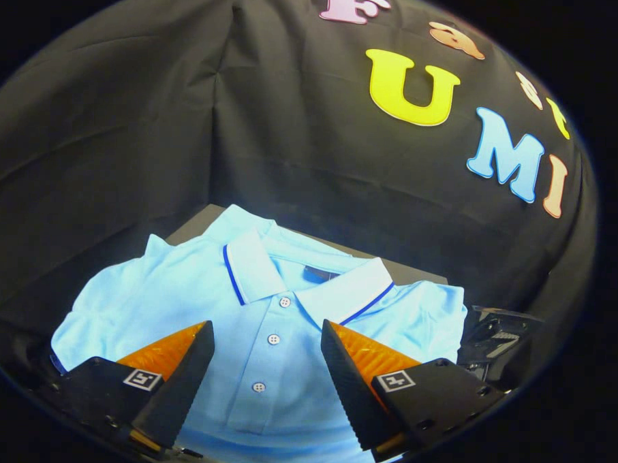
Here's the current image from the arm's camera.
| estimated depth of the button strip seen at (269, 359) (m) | 0.141 |
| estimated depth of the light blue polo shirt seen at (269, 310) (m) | 0.173 |
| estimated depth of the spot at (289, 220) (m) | 0.859 |
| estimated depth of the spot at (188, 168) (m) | 0.601 |
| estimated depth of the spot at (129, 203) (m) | 0.488 |
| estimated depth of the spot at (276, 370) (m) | 0.134 |
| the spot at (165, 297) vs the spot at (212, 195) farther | spot at (212, 195) |
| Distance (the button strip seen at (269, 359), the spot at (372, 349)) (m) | 0.083 |
